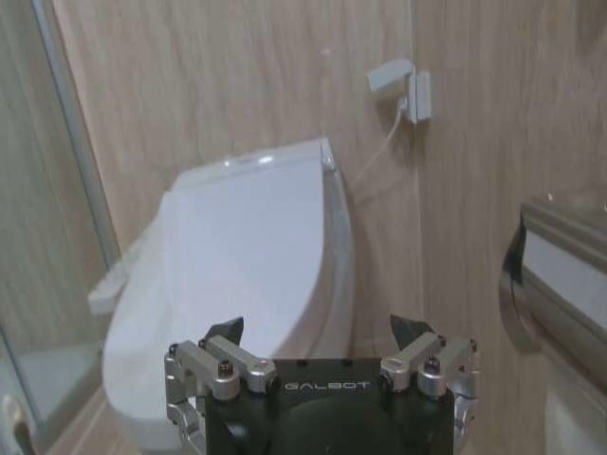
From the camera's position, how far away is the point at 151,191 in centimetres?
98.0

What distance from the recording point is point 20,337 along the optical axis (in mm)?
787

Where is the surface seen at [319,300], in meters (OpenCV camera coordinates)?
(0.018, 0.079, 0.459)

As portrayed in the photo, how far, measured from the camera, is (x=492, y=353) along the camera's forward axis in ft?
1.911

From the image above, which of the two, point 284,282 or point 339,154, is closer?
point 284,282

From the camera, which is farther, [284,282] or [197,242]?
[197,242]

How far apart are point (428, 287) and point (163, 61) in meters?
0.971

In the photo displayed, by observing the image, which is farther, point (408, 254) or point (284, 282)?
point (408, 254)

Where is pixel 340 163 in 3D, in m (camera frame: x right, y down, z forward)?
(0.100, -0.152, 0.919)

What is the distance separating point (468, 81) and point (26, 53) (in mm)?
1158

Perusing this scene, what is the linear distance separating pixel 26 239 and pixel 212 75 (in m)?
0.615

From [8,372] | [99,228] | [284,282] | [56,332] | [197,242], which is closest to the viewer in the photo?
[284,282]

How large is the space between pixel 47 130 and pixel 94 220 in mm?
236

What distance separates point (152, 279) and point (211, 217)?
0.457ft

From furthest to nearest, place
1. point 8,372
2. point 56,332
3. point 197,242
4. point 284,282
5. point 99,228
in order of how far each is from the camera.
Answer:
point 99,228 > point 56,332 > point 8,372 > point 197,242 > point 284,282

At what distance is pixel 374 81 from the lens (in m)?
0.788

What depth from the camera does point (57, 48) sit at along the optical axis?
92.2 cm

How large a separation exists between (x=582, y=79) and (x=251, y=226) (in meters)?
0.479

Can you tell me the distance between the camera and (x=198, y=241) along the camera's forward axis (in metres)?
0.579

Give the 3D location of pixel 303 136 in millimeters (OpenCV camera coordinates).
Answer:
(-9, -211, 913)

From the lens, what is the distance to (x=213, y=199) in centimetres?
63.3

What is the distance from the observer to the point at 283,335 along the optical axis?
0.402 meters

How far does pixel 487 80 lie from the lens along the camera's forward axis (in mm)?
518
